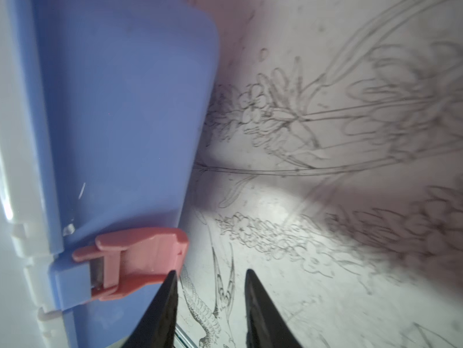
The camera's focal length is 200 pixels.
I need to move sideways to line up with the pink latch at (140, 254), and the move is 0.042 m to the left.
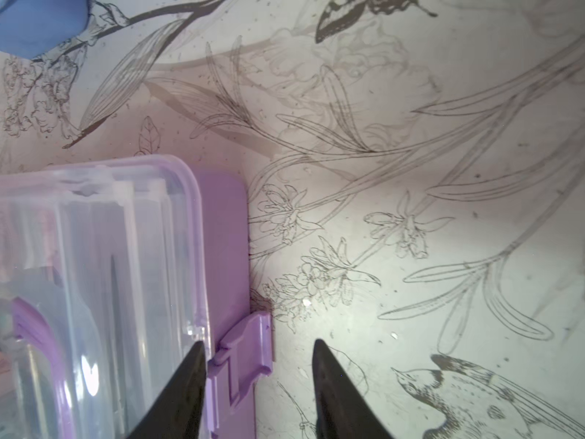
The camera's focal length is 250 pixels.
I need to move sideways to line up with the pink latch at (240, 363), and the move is 0.013 m to the left.
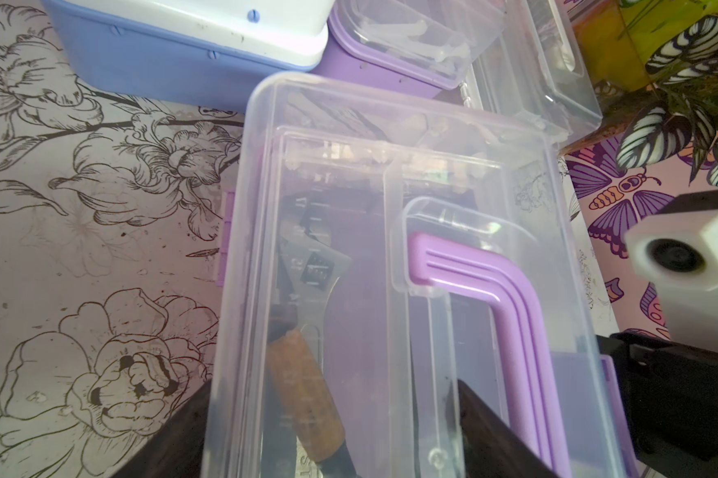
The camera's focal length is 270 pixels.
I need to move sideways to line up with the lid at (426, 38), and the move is 0.074 m to the right.
